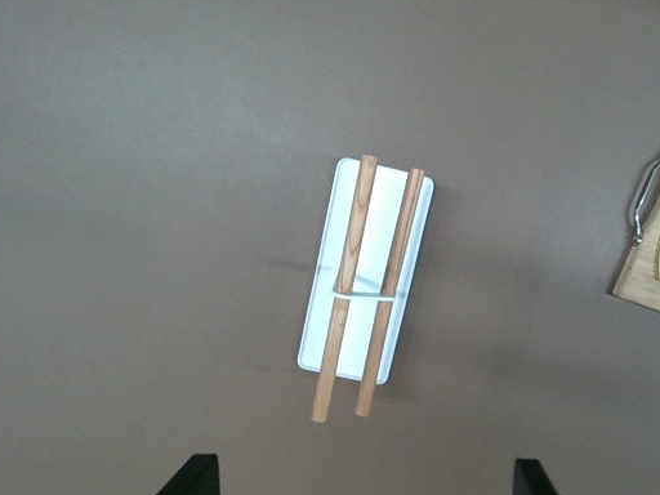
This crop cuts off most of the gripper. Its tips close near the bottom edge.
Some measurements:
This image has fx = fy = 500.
Q1. Determine how far the end effector tips are from the small white tray at 370,275.
A1. 39.8 centimeters

